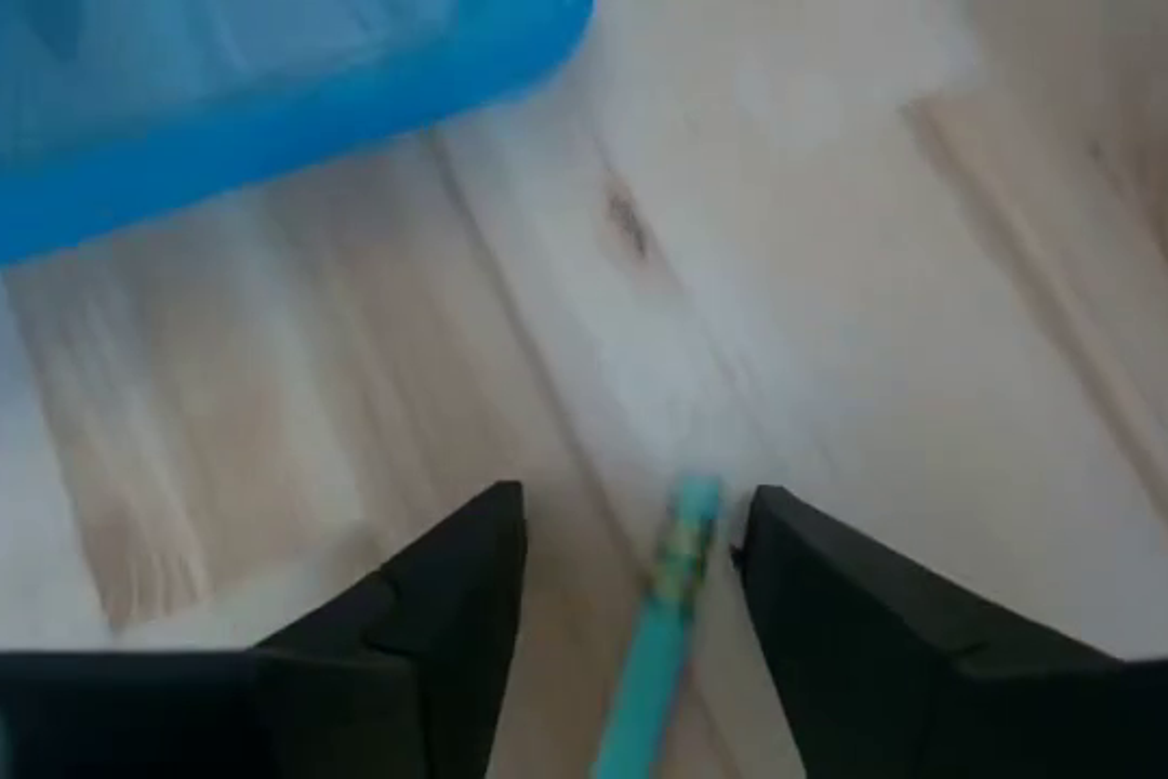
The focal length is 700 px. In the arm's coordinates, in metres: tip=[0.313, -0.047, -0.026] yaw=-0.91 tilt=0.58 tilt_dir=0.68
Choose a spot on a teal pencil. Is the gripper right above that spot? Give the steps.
Teal pencil: pixel (632, 743)
Going straight down, the gripper lands at: (630, 514)
Error right in the picture ≈ -0.001 m
Error up in the picture ≈ -0.031 m
Picture right, in the arm's axes = (cos(yaw), sin(yaw)) = (cos(-0.91), sin(-0.91)) = (0.614, -0.790)
Picture up, in the arm's axes = (-sin(yaw), cos(yaw)) = (0.790, 0.614)
Move = error right * picture right + error up * picture up = -0.001 * (0.614, -0.790) + (-0.031) * (0.790, 0.614) = (-0.025, -0.018) m
New position = tip + move = (0.313, -0.047) + (-0.025, -0.018) = (0.288, -0.065) m
Distance to move = sqrt((-0.025)^2 + (-0.018)^2) = 0.031 m
Lined up (within 0.02 m)? 0.031 >= 0.02, so no
